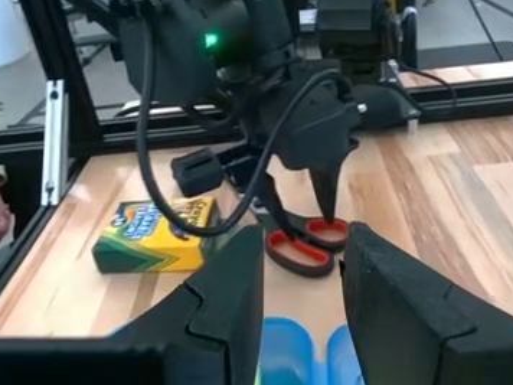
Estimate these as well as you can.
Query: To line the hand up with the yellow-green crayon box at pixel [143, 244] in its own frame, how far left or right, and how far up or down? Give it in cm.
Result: 10.7 cm to the left / 15.0 cm down
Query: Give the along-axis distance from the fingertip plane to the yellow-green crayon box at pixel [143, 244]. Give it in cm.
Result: approximately 25.7 cm
